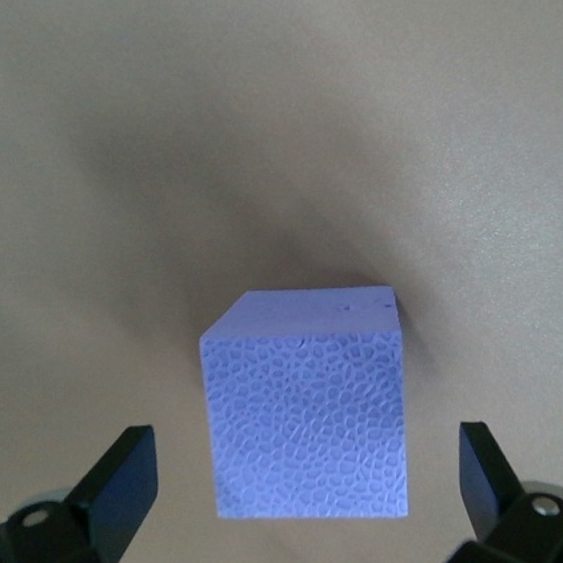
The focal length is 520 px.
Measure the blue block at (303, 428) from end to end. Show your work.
Actual size ~ 7.7 cm
Opposite edges: (298, 289), (307, 516)
Apparent size = sqrt((307 - 298)**2 + (516 - 289)**2) = 227 px
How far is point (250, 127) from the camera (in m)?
0.196
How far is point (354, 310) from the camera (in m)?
0.172
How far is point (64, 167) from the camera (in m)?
0.203
